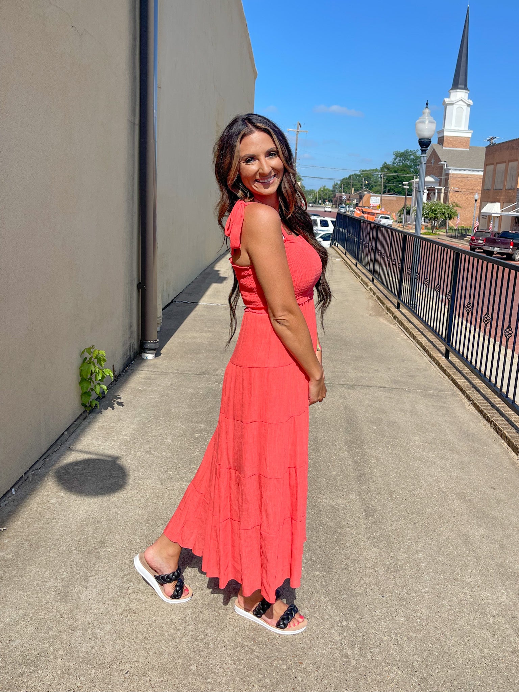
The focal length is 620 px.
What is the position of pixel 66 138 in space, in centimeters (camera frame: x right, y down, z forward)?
(-119, -127, 383)

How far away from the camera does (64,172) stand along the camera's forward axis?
3812mm

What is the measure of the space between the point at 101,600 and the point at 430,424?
3087 millimetres

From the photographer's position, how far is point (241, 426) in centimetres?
228

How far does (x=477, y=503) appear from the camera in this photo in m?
3.61

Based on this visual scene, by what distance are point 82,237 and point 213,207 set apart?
1120 centimetres

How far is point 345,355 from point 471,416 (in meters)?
2.04

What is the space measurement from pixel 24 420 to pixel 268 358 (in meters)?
1.79

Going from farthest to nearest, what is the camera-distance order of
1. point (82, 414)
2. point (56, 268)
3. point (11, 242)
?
point (82, 414)
point (56, 268)
point (11, 242)

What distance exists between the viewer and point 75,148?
4012 millimetres

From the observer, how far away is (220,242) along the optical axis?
1784 cm

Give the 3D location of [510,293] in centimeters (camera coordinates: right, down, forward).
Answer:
(705, -148, 1752)

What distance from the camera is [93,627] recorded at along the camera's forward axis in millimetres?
2355

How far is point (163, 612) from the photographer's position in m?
2.49

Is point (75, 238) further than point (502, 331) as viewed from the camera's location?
No

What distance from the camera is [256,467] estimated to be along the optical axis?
7.48ft

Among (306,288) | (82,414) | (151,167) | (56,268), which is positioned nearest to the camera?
(306,288)

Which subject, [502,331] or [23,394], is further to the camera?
[502,331]

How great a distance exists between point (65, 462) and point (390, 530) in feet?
6.31

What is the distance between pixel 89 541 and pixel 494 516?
2.17 meters

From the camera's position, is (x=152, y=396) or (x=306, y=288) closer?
(x=306, y=288)

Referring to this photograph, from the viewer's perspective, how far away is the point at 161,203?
7.92 m

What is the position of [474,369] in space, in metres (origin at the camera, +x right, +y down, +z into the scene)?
(1.97, 0.22, 5.72)
